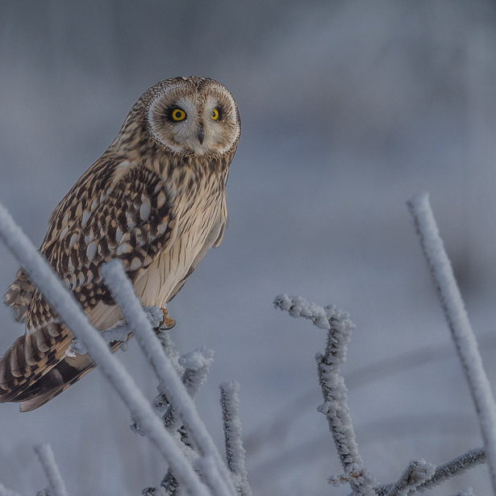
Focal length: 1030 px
(1) What's the minimum gripper opening that fits around the short-eared owl?
Solution: 123 mm.
(2) Estimate the distance between the camera and the short-eared owl.
Solution: 872 mm.
